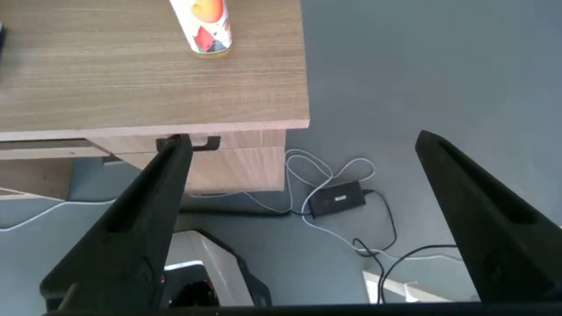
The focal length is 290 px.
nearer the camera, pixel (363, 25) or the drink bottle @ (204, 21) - The drink bottle @ (204, 21)
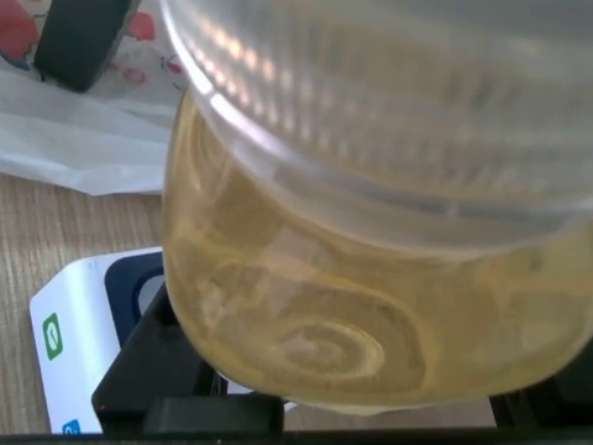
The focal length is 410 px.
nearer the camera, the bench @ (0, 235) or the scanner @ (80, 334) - The scanner
